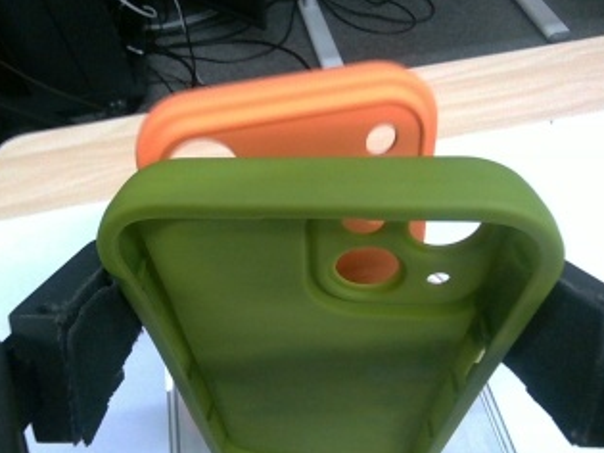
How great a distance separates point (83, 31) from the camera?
102.3cm

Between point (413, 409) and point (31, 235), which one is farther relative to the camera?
point (31, 235)

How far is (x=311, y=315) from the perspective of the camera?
87 mm

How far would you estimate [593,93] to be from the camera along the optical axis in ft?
1.09

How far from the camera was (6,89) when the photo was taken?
1.04 m

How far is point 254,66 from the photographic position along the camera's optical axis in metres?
1.36

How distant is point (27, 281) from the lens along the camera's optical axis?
234mm

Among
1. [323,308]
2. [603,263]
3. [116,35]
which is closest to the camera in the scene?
[323,308]

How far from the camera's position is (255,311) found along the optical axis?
8.7cm

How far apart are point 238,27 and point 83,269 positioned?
5.146ft

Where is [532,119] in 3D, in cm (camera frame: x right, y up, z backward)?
(17.0, 7.9, -32.0)

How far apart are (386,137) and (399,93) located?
0.038 ft

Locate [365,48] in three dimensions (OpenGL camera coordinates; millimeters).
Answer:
(205, 585, -1387)

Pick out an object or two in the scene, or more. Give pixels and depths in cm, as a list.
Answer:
- green phone case (326, 321): 8.8 cm
- orange phone case (288, 116): 9.4 cm

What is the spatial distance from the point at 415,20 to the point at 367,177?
1600 mm

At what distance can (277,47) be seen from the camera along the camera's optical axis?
1403mm

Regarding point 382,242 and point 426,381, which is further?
point 426,381

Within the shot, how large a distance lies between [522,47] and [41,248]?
5.036ft
